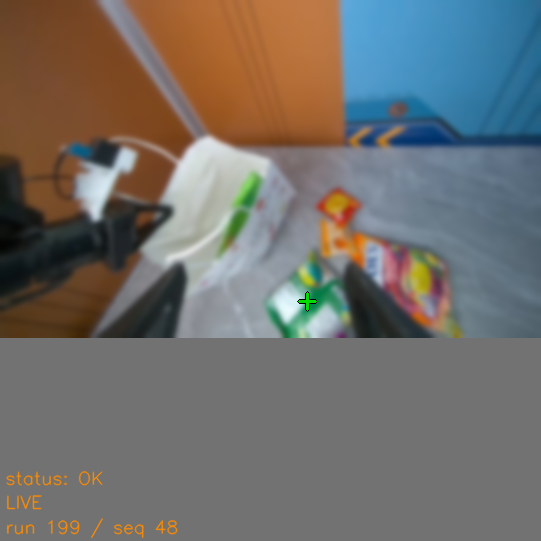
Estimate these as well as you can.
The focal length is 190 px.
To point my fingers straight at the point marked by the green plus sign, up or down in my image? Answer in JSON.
{"value": "down"}
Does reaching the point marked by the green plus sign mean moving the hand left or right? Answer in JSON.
{"value": "right"}
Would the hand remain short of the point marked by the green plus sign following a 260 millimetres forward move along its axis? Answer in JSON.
{"value": false}
